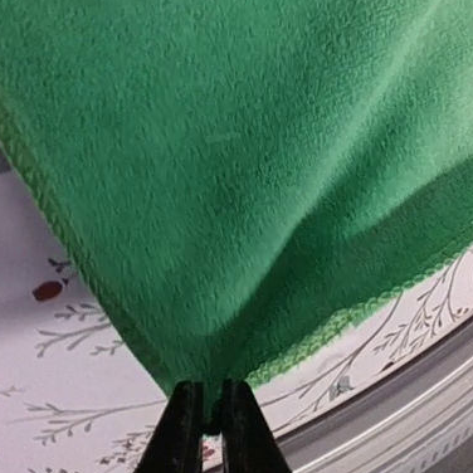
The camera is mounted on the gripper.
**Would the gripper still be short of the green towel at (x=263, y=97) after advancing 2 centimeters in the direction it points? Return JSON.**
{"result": true}

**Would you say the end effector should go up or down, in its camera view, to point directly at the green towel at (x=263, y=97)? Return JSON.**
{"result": "up"}

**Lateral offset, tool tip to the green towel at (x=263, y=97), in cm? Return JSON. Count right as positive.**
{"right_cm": 1.3}

